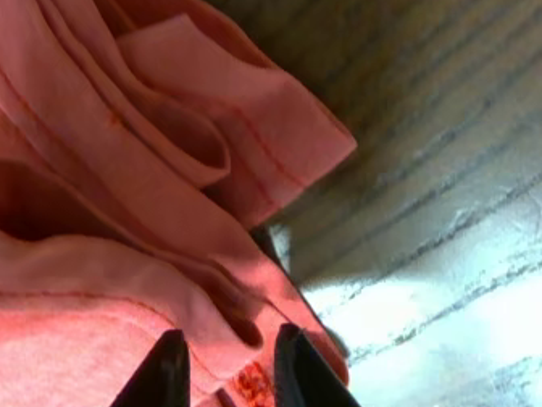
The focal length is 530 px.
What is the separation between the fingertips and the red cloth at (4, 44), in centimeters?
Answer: My estimate: 6.7 cm.
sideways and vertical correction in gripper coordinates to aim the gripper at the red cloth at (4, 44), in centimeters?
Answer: Shift 3.6 cm left and 5.6 cm up.
